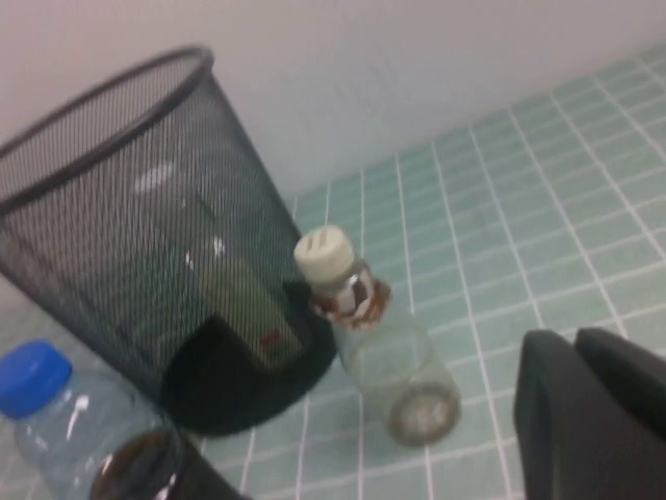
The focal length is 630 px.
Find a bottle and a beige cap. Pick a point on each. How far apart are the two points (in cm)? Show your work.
Bottle: at (389, 358), depth ≈ 39.8 cm
Beige cap: at (325, 252), depth ≈ 36.2 cm
Difference in the image plane ≈ 7.8 cm
Depth difference = 39.8 - 36.2 = 3.6 cm
Total distance = √(difference in the image plane² + depth difference²) = √(7.8² + 3.6²) = 8.6 cm
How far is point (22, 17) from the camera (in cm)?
70.6
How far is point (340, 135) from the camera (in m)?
0.78
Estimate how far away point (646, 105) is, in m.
0.64
